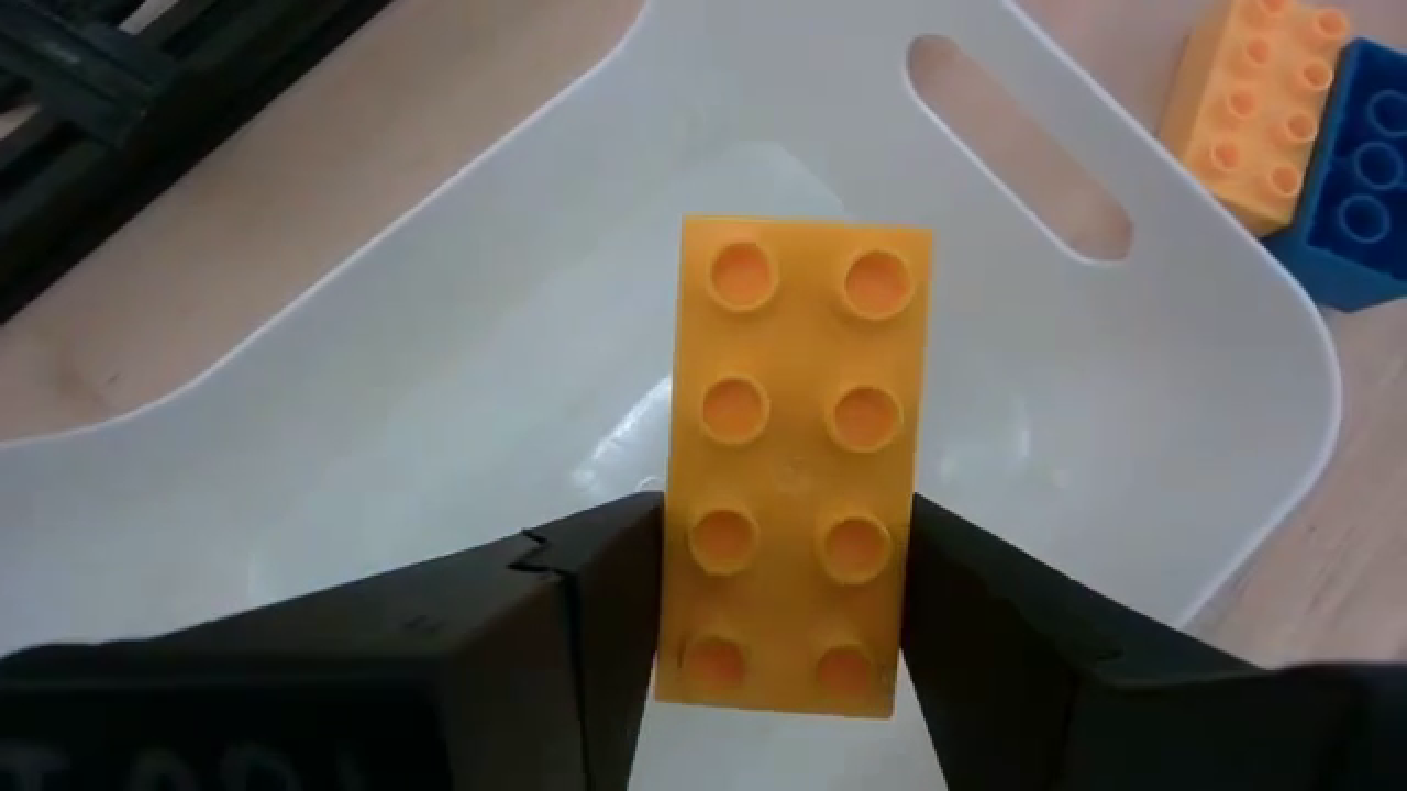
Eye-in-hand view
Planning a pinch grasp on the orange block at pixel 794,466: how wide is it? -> 3.2 centimetres.
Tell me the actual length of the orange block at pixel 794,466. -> 6.5 centimetres.
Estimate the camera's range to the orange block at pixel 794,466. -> 9.4 centimetres.
